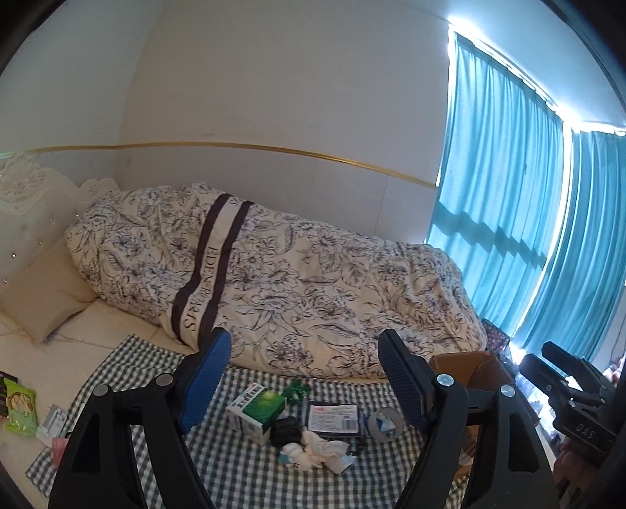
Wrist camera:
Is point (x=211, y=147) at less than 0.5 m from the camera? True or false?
false
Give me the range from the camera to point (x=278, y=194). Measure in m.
Approximately 1.24 m.
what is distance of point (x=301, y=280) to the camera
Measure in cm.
It's 81 cm away.
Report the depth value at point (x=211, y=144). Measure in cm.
About 114 cm.
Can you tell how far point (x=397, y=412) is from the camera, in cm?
Maybe 45 cm.
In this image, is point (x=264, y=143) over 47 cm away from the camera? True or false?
true
